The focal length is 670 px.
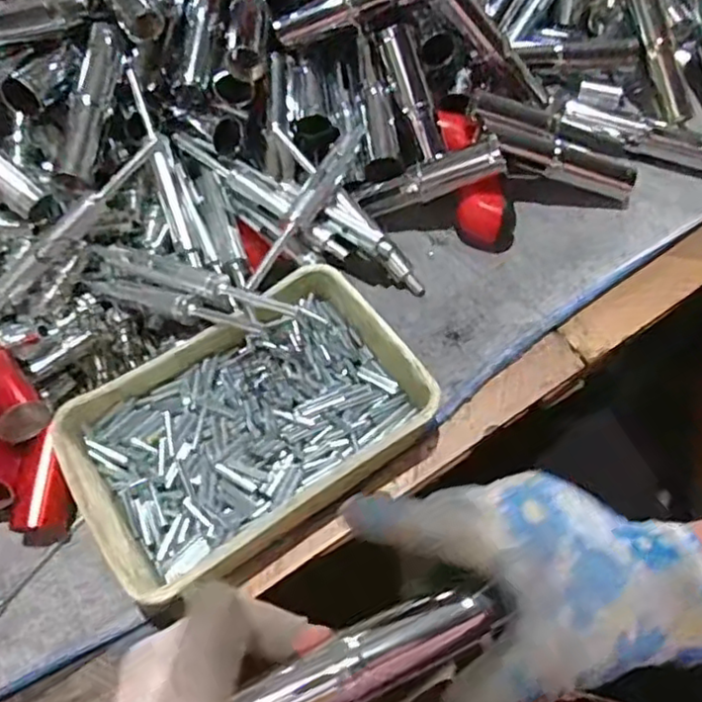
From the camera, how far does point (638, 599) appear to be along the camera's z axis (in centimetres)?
27.1

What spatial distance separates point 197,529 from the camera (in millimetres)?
389

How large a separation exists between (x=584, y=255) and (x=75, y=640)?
0.414 meters

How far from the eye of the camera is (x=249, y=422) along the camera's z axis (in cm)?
41.1

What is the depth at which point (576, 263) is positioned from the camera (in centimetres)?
48.6

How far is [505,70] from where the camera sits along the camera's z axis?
0.508 meters

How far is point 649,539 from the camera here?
0.293 m

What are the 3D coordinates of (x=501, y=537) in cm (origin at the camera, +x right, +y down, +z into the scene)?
(6.2, 7.6, 27.1)

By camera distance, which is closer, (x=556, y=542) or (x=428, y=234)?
(x=556, y=542)

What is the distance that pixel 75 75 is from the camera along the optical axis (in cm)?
49.3

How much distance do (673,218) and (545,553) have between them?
1.134ft

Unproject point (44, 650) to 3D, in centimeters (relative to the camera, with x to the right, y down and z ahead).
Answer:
(-16.6, 16.3, 37.4)

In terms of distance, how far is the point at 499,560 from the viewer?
271mm

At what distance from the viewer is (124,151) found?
481 mm

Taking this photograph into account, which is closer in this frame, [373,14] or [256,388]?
[256,388]

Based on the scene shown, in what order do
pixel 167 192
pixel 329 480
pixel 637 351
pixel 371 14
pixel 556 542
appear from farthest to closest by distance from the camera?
pixel 637 351 → pixel 371 14 → pixel 167 192 → pixel 329 480 → pixel 556 542

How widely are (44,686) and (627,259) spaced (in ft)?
1.507

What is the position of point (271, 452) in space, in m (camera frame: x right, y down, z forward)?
(-0.047, 0.061, 0.405)

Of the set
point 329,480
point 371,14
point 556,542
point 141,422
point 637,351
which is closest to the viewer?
point 556,542

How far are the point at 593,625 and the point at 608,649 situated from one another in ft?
0.036

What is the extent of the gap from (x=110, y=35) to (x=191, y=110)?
7.4 cm

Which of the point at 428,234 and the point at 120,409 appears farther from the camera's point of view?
the point at 428,234

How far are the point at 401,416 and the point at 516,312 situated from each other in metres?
0.117
